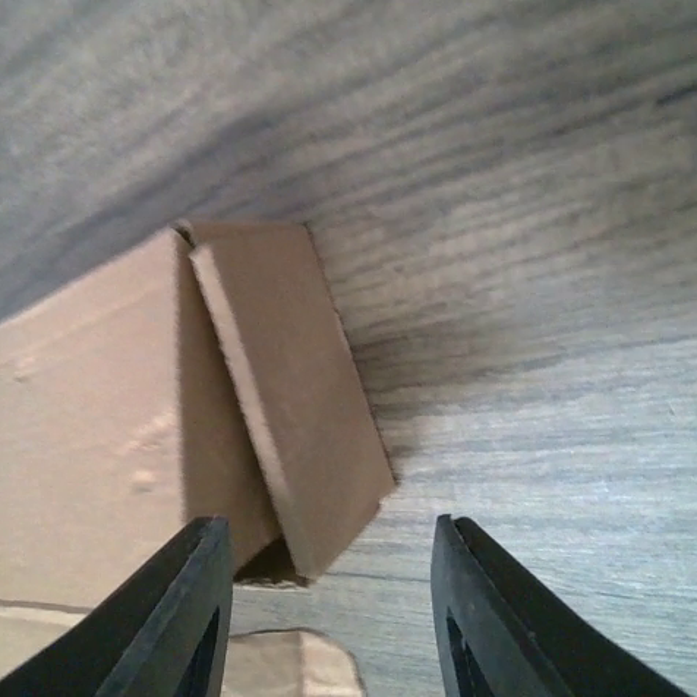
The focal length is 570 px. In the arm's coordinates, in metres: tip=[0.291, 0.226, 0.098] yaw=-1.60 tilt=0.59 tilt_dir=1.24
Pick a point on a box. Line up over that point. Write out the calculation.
Box: pixel (176, 388)
Spot straight below the gripper: (491, 401)
Gap right in the picture ≈ -0.054 m
Gap up in the picture ≈ 0.013 m
Picture right, in the arm's axes = (cos(yaw), sin(yaw)) = (cos(-1.60), sin(-1.60)) = (-0.029, -1.000)
Picture up, in the arm's axes = (-sin(yaw), cos(yaw)) = (1.000, -0.029)
Move = gap right × picture right + gap up × picture up = -0.054 × (-0.029, -1.000) + 0.013 × (1.000, -0.029) = (0.015, 0.054) m
New position = tip + move = (0.291, 0.226) + (0.015, 0.054) = (0.306, 0.280) m
Distance to move = √(0.015² + 0.054²) = 0.056 m
Lined up to begin with (within 0.02 m)? 0.056 ≥ 0.02, so no
